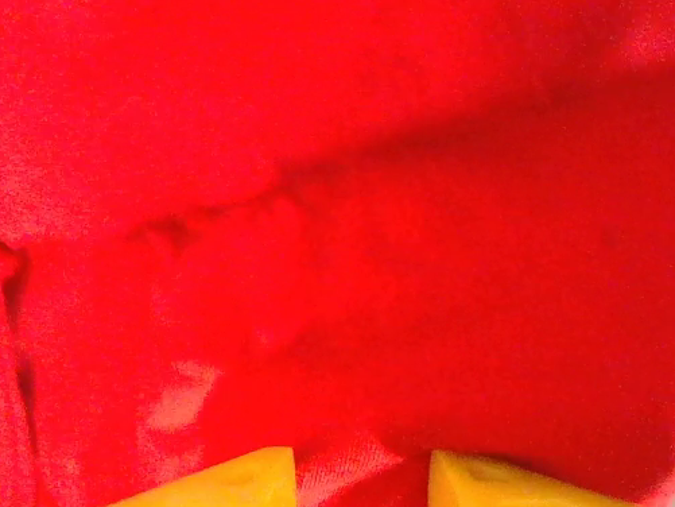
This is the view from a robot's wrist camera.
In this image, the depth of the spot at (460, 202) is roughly 3.3 inches.
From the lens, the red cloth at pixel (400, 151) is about 3.4 inches away.
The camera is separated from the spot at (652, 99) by 2.9 inches.
